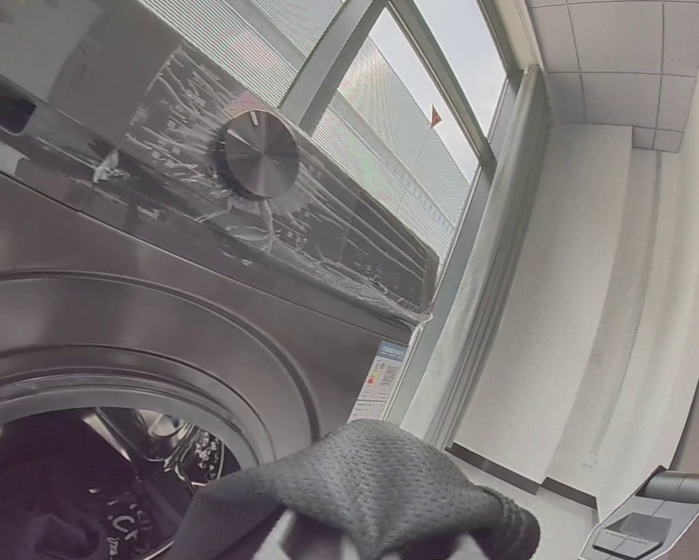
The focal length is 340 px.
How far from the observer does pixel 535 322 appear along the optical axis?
2.25 metres

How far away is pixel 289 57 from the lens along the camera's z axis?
1039mm

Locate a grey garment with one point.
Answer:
[379,478]

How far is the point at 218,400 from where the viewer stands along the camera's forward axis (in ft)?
0.84

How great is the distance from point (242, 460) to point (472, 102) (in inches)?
87.86

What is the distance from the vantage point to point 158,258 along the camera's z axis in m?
0.19

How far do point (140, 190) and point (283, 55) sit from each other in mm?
1122

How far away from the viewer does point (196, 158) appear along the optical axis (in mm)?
186

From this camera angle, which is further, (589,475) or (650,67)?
(589,475)

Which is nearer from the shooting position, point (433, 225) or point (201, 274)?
point (201, 274)

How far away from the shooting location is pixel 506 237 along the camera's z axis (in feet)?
6.87

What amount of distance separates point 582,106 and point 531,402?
7.781ft

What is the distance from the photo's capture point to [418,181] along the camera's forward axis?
1.73m

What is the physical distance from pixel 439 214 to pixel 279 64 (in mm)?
1273

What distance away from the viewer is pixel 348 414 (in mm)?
367

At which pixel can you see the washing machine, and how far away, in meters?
(59, 301), 0.161 meters

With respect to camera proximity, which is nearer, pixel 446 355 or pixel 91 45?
pixel 91 45

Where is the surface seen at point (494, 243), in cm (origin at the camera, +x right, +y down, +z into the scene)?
(87.2, -21.5, 194.6)

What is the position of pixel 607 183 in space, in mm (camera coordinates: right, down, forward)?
(2016, -727, 2191)
